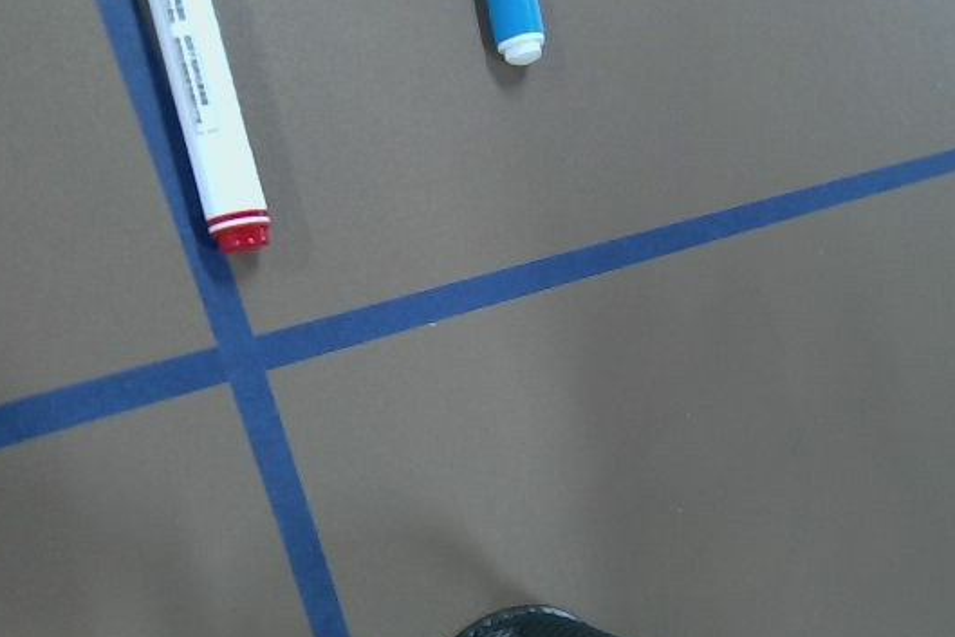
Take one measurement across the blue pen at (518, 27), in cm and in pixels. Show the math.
Real size ≈ 1.6 cm
Edge pixels: (493, 32), (543, 24)
Size in pixels = √((543 − 493)² + (32 − 24)²) = 51 px
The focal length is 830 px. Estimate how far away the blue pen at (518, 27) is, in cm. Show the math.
Distance = focal length × real size / size in pixels = 830 × 1.6 / 51 = 26.0 cm
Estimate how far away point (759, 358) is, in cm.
32.4
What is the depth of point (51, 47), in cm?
20.3
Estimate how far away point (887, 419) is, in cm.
36.3
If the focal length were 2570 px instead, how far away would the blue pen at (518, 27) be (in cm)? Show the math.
Distance = focal length × real size / size in pixels = 2570 × 1.6 / 51 = 80.6 cm
